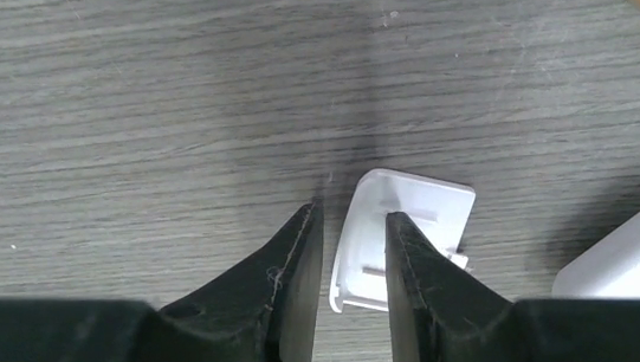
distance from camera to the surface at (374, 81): 135 mm
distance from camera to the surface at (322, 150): 146 mm
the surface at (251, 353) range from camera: 62 mm
